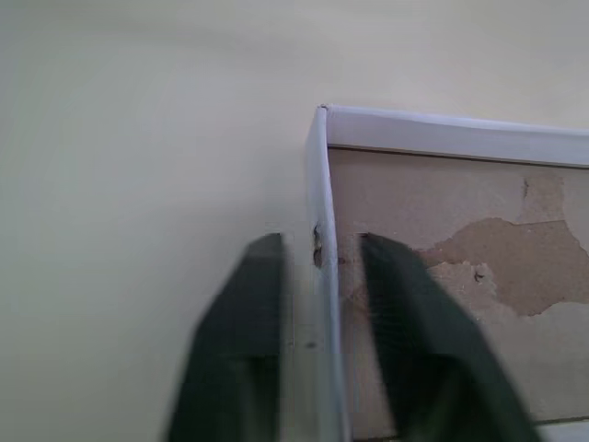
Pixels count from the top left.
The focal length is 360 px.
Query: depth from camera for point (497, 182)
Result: 13.1 centimeters
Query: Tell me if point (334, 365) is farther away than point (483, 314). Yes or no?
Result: no
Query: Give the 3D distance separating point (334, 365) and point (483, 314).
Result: 6.5 centimeters
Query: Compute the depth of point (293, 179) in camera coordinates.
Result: 12.2 centimeters
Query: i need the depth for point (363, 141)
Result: 12.1 centimeters
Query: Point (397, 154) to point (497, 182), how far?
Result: 4.0 centimeters
